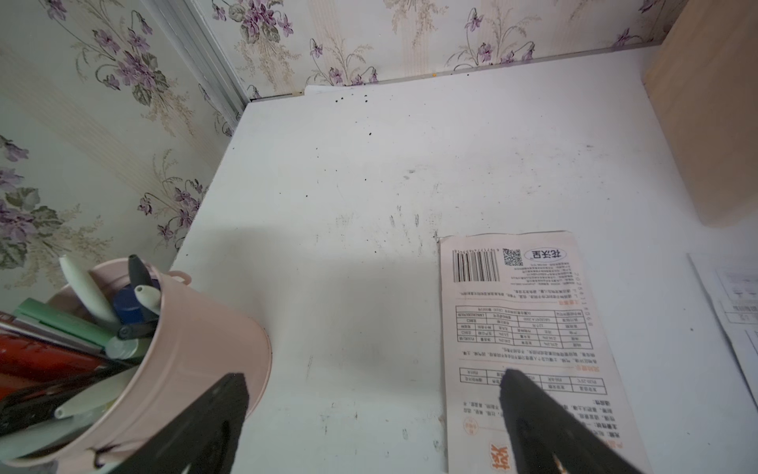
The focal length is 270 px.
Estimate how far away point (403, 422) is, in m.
0.19
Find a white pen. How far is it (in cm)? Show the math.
Location: (148, 295)
Edge pixels: (135, 287), (160, 303)
Span in the image = √((160 − 135)² + (303 − 287)²) = 30 px
Actual span ≈ 1.5 cm
Depth = focal length × actual span / span in the image = 270 × 1.5 / 30 = 13.5 cm
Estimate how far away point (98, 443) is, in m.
0.12
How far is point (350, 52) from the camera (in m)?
0.40
